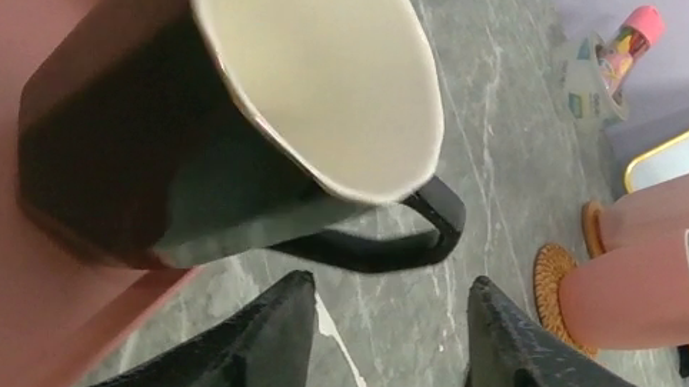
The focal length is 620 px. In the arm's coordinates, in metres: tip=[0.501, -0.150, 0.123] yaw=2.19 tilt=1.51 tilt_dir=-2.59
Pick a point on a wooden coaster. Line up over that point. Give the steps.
Wooden coaster: pixel (552, 262)
Where the gripper would land: (154, 368)
Gap right in the image ≈ 0.312 m
Gap up in the image ≈ 0.177 m
Image right, in the arm's axes = (cos(yaw), sin(yaw)) = (cos(2.19), sin(2.19)) = (-0.580, 0.814)
Image up, in the arm's axes = (-sin(yaw), cos(yaw)) = (-0.814, -0.580)
Move = gap right · image right + gap up · image up = 0.312 · (-0.580, 0.814) + 0.177 · (-0.814, -0.580) = (-0.325, 0.151) m
New position = tip + move = (0.501, -0.150) + (-0.325, 0.151) = (0.176, 0.001) m
Length of the move = √((-0.325)² + 0.151²) = 0.358 m
Lined up before the move (within 0.02 m)? 0.358 ≥ 0.02, so no
